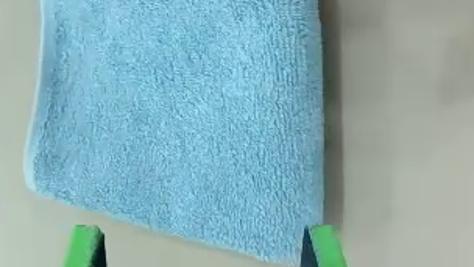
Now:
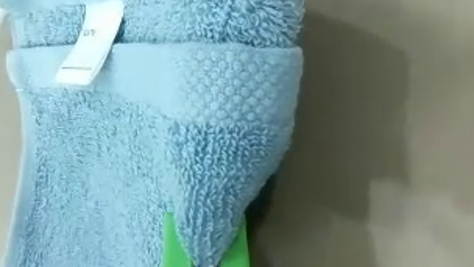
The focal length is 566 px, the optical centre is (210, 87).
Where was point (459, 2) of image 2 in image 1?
out of view
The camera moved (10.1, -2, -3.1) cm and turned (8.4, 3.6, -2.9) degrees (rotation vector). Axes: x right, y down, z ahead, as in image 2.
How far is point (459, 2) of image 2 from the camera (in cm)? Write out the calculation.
In image 1: out of view, so can't triangulate
Depth ≈ 15.1 cm
